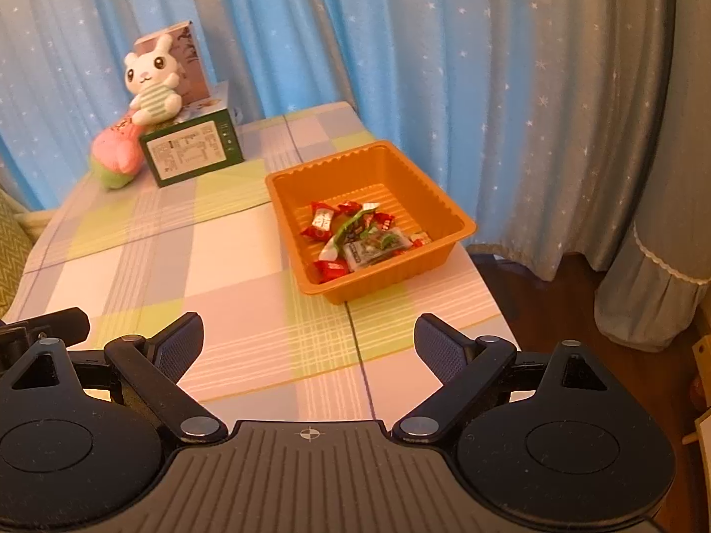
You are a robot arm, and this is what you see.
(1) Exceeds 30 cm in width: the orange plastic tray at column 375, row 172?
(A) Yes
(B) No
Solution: (B)
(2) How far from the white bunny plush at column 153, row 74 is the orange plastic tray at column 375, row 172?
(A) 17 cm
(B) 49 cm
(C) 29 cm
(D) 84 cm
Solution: (B)
